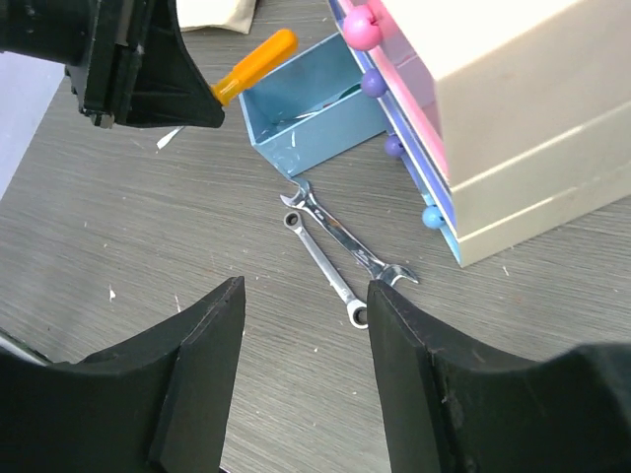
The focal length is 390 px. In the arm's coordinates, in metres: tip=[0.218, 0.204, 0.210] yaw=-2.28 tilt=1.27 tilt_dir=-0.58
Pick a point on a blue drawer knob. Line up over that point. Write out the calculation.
Blue drawer knob: pixel (373, 84)
Going straight down, the gripper lands at: (399, 342)
Gap right in the picture ≈ 0.019 m (as if seen from straight overhead; perspective puts the point's pixel left of the landing spot)
Gap up in the picture ≈ 0.151 m
Picture right, in the arm's axes = (cos(yaw), sin(yaw)) = (cos(-2.28), sin(-2.28)) = (-0.651, -0.759)
Picture up, in the arm's axes = (-sin(yaw), cos(yaw)) = (0.759, -0.651)
Move = gap right × picture right + gap up × picture up = 0.019 × (-0.651, -0.759) + 0.151 × (0.759, -0.651) = (0.102, -0.113) m
Target = tip + move = (0.218, 0.204) + (0.102, -0.113) = (0.320, 0.091) m
Length of the move = √(0.102² + (-0.113)²) = 0.152 m
Lined up already (within 0.02 m)? 0.152 ≥ 0.02, so no
